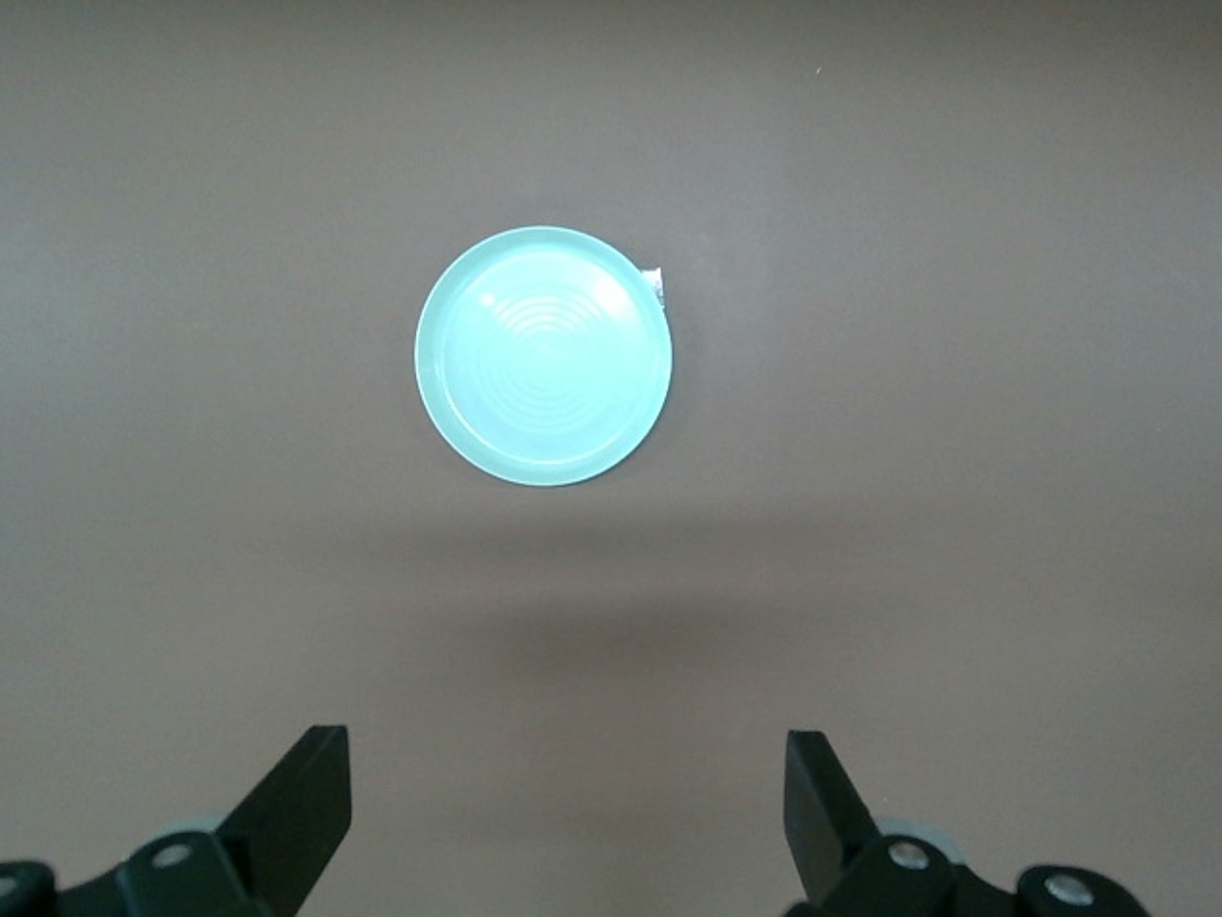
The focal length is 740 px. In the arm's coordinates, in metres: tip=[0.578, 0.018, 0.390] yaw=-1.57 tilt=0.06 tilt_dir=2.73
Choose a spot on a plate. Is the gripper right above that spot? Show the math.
Plate: pixel (541, 335)
Spot straight below the gripper: (615, 475)
Offset right in the image: about -0.052 m
Offset up in the image: about 0.105 m
Image right, in the arm's axes = (cos(yaw), sin(yaw)) = (cos(-1.57), sin(-1.57)) = (0.001, -1.000)
Image up, in the arm's axes = (-sin(yaw), cos(yaw)) = (1.000, 0.001)
Move = offset right * image right + offset up * image up = -0.052 * (0.001, -1.000) + 0.105 * (1.000, 0.001) = (0.105, 0.052) m
Goal = tip + move = (0.578, 0.018) + (0.105, 0.052) = (0.683, 0.070) m
Length of the move = sqrt(0.105^2 + 0.052^2) = 0.117 m
Lined up (within 0.02 m)? 0.117 >= 0.02, so no
